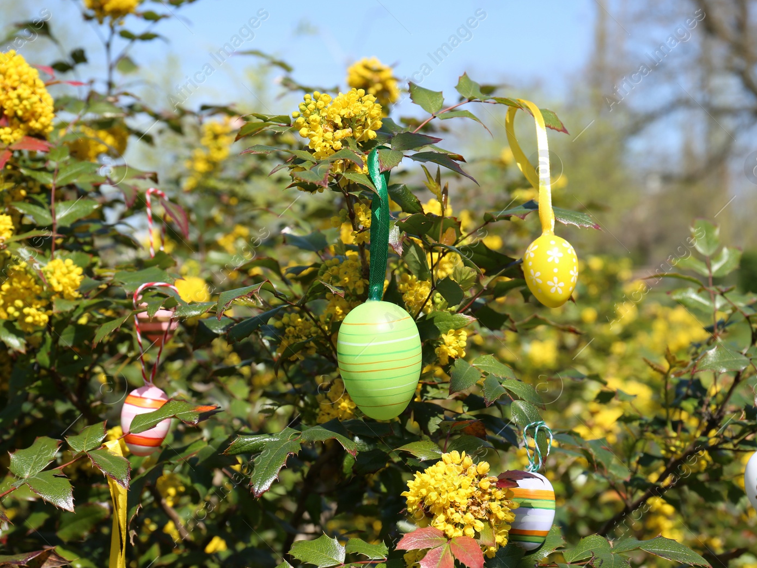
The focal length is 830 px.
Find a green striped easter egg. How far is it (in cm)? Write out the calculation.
Position in the image: (380, 358)
Opposite edges: (374, 301), (384, 420)
Span in the image = sqrt((384 - 374)^2 + (420 - 301)^2) = 119 px
Actual span ≈ 6.0 cm
Depth = focal length * actual span / span in the image = 830 * 6.0 / 119 = 41.8 cm
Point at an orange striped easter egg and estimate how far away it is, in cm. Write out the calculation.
Position in the image: (532, 511)
Opposite edges: (526, 549), (538, 473)
Span in the image = sqrt((538 - 526)^2 + (549 - 473)^2) = 77 px
Actual span ≈ 4.0 cm
Depth = focal length * actual span / span in the image = 830 * 4.0 / 77 = 43.1 cm
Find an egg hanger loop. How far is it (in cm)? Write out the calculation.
Position in the image: (378, 228)
Opposite edges: (378, 146), (378, 300)
Span in the image = 300 - 146 = 154 px
Actual span ≈ 8.0 cm
Depth = focal length * actual span / span in the image = 830 * 8.0 / 154 = 43.1 cm
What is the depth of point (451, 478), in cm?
40.1
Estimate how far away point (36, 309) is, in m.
0.524
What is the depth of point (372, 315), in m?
0.418
